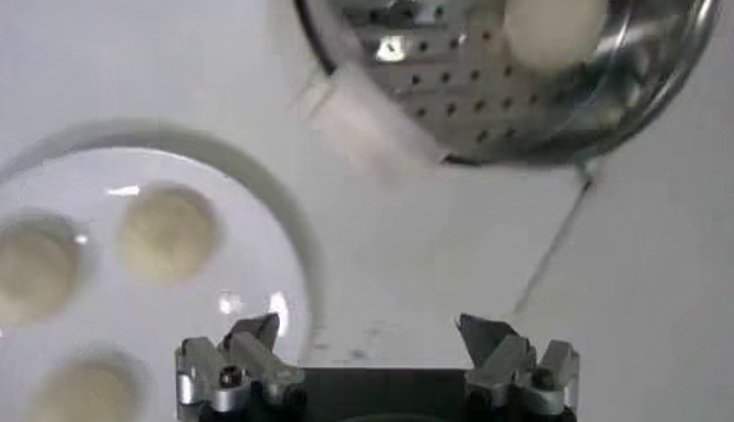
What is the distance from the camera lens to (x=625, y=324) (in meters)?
0.57

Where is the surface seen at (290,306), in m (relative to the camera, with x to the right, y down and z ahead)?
(-0.073, 0.090, 0.446)

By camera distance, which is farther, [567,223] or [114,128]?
[567,223]

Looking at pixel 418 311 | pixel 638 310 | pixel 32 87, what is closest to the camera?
pixel 32 87

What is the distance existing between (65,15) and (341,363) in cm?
39.1

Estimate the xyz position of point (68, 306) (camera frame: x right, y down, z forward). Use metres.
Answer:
(-0.254, 0.081, 0.388)

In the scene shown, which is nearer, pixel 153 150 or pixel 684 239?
pixel 153 150

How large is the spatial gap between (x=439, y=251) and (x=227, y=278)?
213 millimetres

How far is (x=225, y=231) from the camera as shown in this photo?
0.42m

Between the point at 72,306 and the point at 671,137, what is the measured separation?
65.5cm

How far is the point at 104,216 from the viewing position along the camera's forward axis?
1.266 feet

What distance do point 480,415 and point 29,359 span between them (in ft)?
1.31

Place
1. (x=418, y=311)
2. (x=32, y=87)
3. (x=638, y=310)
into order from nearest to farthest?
(x=32, y=87)
(x=418, y=311)
(x=638, y=310)

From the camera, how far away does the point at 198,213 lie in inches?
16.20

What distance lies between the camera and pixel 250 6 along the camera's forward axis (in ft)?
1.38

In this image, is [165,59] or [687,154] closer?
[165,59]

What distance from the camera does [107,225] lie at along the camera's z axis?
0.39 m

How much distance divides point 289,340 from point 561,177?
34.2cm

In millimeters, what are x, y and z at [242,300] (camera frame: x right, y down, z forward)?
(-115, 83, 433)

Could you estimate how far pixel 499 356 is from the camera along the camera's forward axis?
171 millimetres

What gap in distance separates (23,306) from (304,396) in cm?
34.8

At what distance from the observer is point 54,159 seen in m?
0.38

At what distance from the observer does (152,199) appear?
396 millimetres
